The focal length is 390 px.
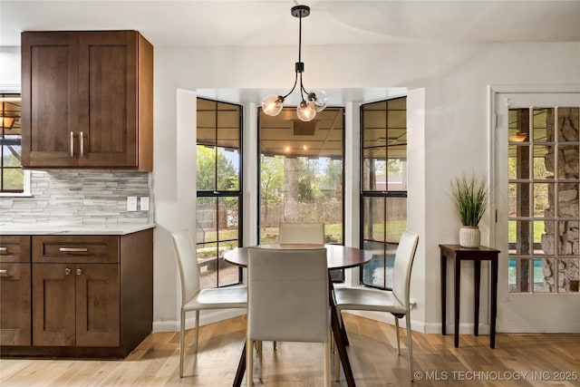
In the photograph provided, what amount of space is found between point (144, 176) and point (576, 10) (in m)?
3.54

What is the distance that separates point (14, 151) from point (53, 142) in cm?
71

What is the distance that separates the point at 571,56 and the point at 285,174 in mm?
2697

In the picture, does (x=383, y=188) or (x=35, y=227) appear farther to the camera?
(x=383, y=188)

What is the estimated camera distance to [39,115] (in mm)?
3109

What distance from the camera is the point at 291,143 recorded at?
3.94 meters

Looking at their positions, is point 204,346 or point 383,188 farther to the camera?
point 383,188

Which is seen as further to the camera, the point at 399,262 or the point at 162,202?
the point at 162,202

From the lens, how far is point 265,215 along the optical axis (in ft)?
13.0

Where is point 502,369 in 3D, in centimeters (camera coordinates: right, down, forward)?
(144, 119, 264)

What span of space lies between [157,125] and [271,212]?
1364mm

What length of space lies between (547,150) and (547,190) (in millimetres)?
341

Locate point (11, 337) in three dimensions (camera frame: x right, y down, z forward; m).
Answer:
(-1.99, 1.03, 2.79)

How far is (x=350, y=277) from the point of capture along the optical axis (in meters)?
3.88

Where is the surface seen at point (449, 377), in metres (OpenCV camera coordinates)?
(1.03, 1.18, 2.51)

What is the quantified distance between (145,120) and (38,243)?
3.99 feet

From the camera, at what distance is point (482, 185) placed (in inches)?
130

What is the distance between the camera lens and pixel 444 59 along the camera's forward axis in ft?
11.1

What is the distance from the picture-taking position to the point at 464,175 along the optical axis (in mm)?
3340

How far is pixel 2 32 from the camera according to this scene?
3.17m

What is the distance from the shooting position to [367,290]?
2.81 meters
